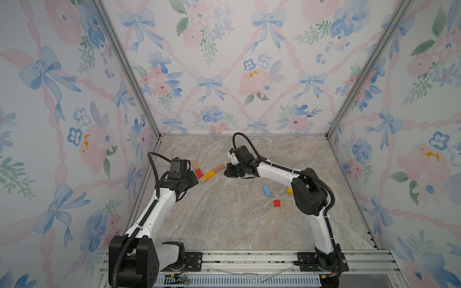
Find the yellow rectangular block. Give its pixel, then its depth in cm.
(209, 174), 102.7 cm
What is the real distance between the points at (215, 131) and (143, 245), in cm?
93.4
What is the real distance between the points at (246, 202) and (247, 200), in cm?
1.4
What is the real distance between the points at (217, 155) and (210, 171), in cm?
12.8
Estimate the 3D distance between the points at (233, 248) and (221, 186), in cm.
31.5
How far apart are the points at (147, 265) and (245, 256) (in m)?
0.492
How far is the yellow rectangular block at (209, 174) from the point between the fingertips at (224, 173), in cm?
10.9
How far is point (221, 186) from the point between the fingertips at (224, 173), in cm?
8.2
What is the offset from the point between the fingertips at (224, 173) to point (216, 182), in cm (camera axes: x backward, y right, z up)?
-4.4, -4.3, -5.5
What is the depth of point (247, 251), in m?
0.793
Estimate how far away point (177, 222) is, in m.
0.865
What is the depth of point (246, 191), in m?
0.970
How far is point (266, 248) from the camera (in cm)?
79.7
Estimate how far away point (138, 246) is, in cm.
40.4
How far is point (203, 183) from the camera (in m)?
1.000
